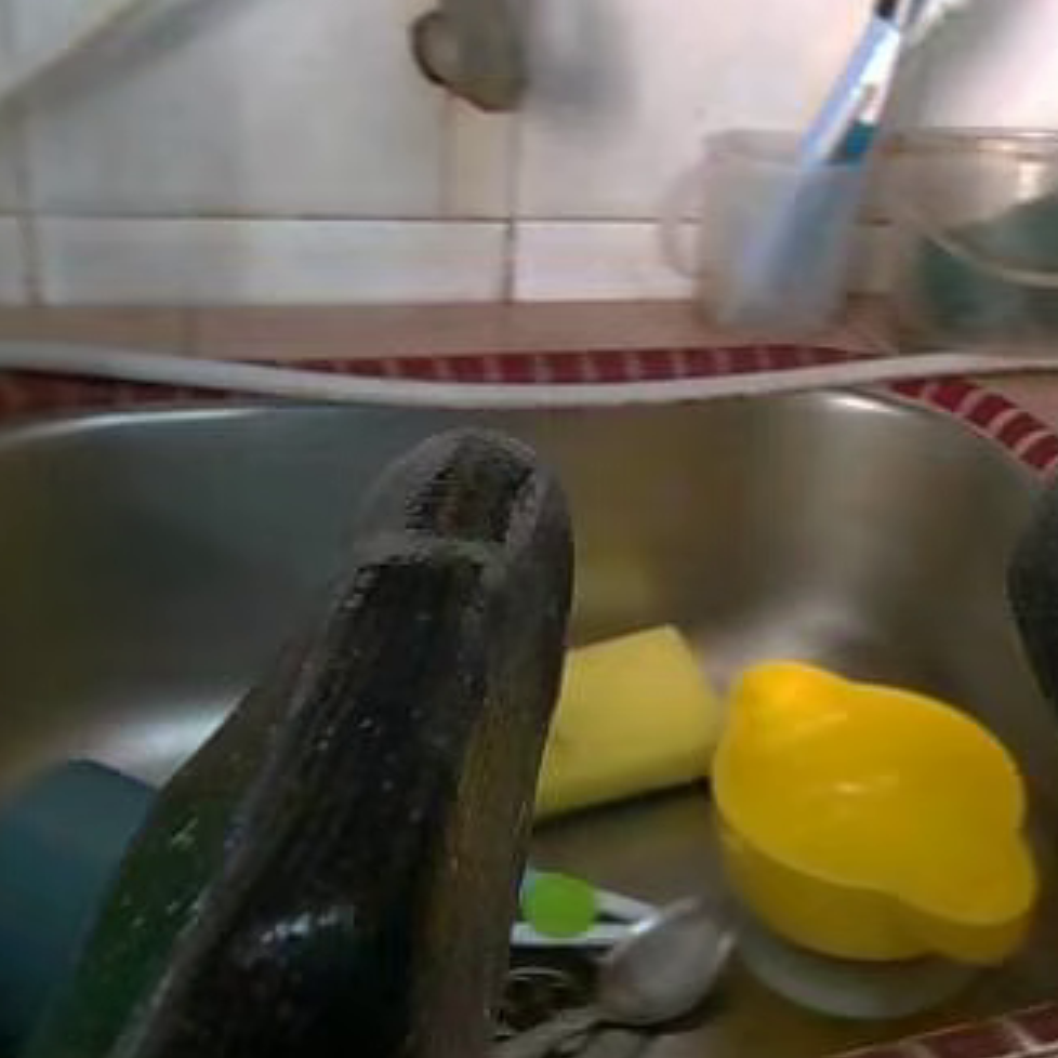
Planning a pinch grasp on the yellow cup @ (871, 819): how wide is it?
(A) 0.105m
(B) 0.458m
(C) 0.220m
(A)
